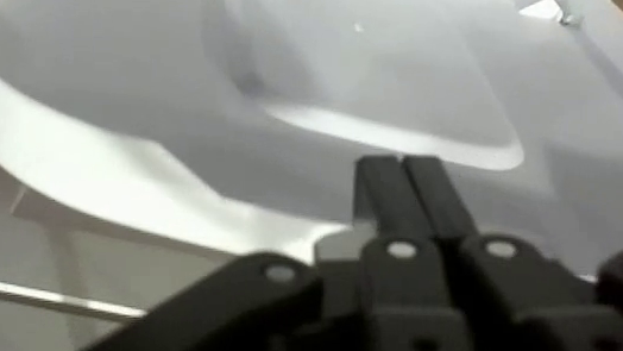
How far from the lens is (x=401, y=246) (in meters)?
0.132

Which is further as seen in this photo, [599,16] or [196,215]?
[599,16]

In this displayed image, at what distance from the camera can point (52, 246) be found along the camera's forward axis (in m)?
0.358

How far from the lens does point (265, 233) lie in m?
0.199

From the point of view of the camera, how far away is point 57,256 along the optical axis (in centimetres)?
35.2

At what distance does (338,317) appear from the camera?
123 millimetres

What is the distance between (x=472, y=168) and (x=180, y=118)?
0.328 ft

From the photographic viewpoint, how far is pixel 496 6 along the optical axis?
0.441 metres

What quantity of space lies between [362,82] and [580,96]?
0.116 m

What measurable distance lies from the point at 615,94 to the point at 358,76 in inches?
5.43

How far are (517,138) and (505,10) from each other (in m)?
0.149

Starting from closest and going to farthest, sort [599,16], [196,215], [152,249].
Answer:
[196,215]
[152,249]
[599,16]

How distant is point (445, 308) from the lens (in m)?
0.110

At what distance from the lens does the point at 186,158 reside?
7.85 inches

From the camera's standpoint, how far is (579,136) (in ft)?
1.104

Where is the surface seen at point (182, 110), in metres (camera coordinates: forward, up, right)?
(0.251, 0.019, -0.038)

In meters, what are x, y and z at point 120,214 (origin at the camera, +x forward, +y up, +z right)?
(0.196, -0.009, -0.044)

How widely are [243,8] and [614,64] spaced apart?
178 mm

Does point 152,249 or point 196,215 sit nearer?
point 196,215

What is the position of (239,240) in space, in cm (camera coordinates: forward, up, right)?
(19.9, -1.5, -1.7)

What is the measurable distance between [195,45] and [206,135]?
0.060 metres

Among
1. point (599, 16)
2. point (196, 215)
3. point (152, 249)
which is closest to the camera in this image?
point (196, 215)
